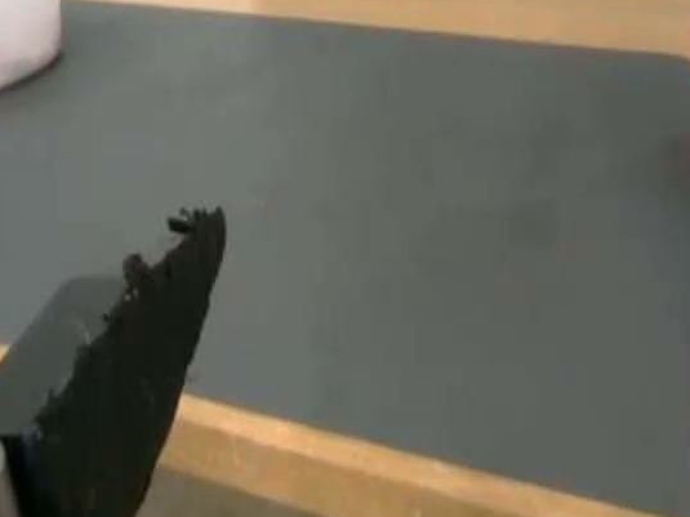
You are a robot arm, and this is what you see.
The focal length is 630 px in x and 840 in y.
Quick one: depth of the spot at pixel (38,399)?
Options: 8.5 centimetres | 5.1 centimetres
8.5 centimetres
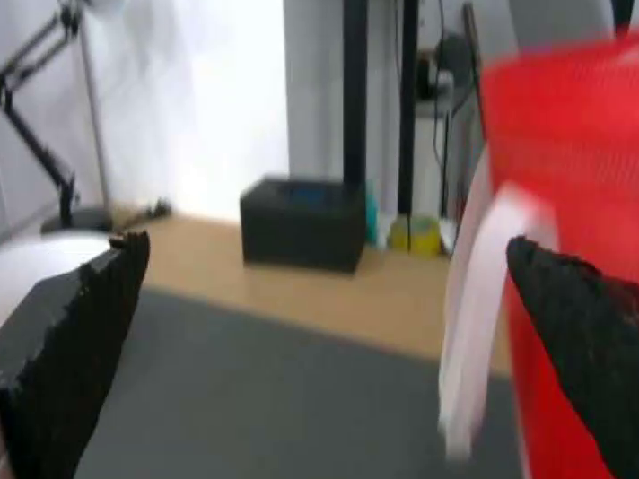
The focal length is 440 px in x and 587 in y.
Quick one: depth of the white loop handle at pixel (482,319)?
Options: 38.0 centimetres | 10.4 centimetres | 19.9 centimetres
19.9 centimetres
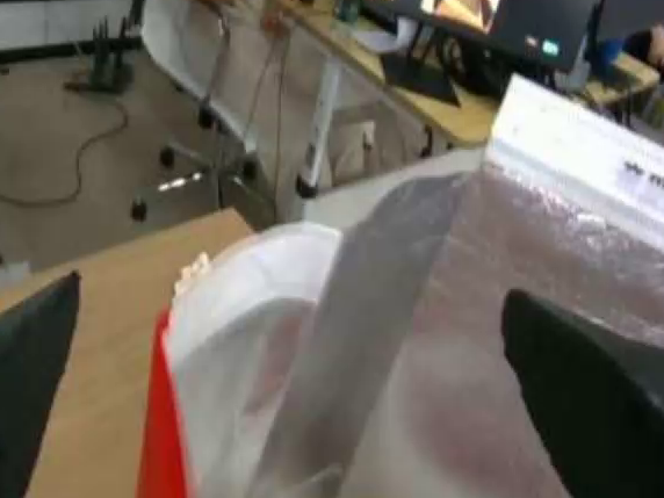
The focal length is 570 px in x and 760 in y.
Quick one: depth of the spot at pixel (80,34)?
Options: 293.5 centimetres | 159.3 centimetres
293.5 centimetres
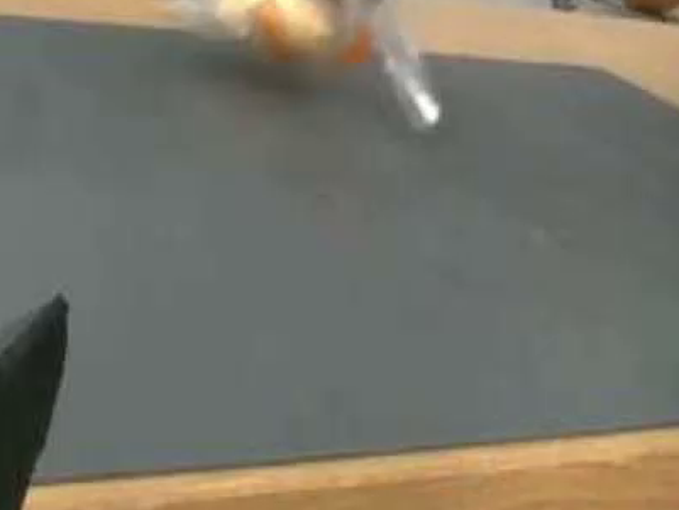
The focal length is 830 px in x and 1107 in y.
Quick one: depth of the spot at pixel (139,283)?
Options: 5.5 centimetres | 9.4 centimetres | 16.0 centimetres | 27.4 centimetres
27.4 centimetres
